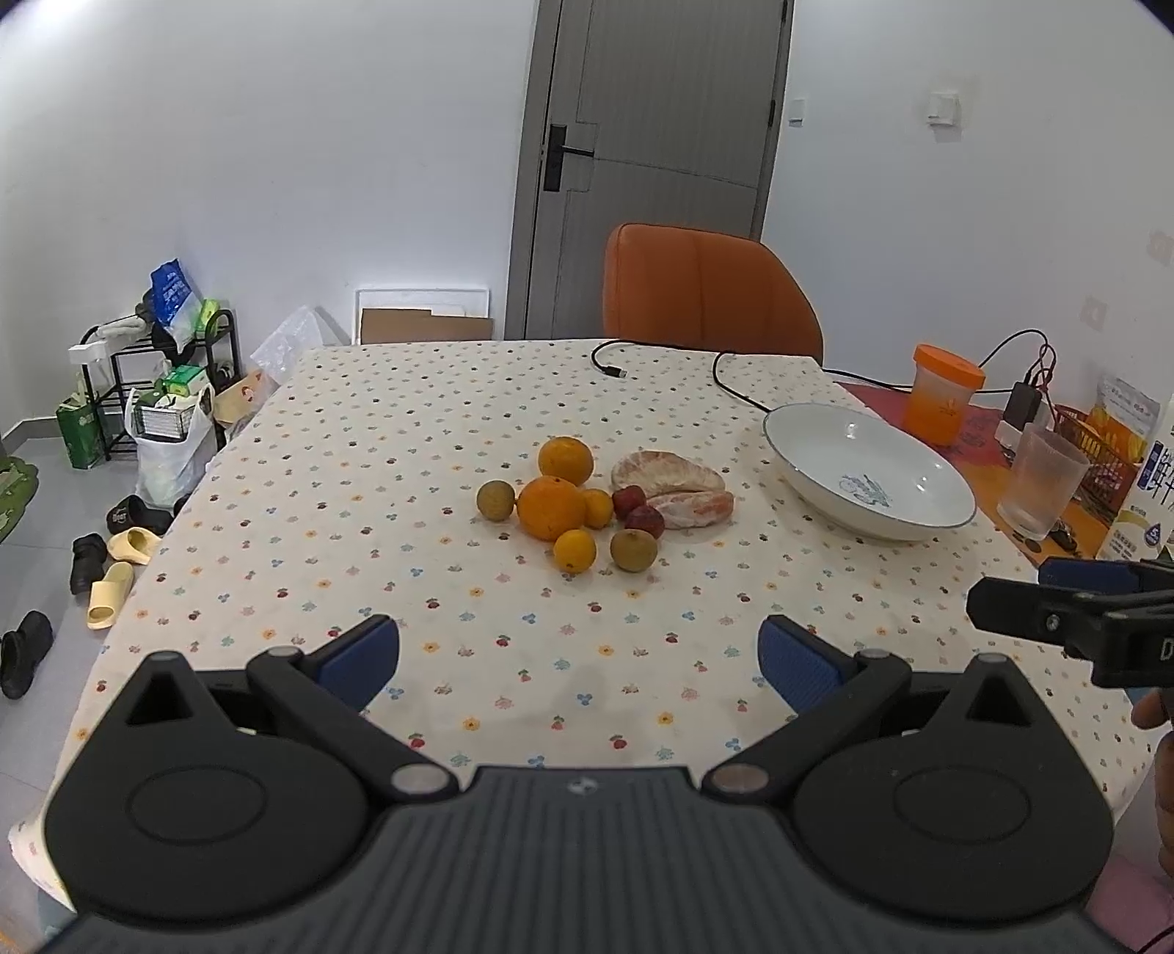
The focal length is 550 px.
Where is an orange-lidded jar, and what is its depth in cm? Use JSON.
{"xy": [947, 379], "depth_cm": 54.8}
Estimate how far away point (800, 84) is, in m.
1.385
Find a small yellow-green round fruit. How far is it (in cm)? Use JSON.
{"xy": [633, 548], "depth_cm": 32.1}
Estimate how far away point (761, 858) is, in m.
0.045
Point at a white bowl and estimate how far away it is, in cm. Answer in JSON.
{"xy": [874, 478], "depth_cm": 46.6}
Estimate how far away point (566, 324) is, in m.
1.867
